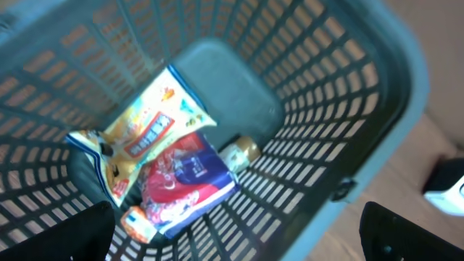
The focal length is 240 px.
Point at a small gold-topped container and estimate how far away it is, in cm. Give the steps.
Location: (240, 151)
Opposite edges: (232, 143), (249, 165)
Size in the image = sqrt((249 - 232)^2 + (165 - 143)^2) = 28 px
Physical size ≈ 4.7 cm
Distance from the camera = focal length * physical size / size in the image = 240 * 4.7 / 28 = 40.3 cm
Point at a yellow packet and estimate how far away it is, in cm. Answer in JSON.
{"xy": [144, 127], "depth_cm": 37.8}
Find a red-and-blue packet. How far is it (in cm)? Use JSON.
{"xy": [185, 184], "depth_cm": 30.8}
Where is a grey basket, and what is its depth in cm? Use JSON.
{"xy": [349, 109], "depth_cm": 29.2}
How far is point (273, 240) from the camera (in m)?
0.211
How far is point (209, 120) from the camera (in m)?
0.385
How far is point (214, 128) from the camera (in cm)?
44.1
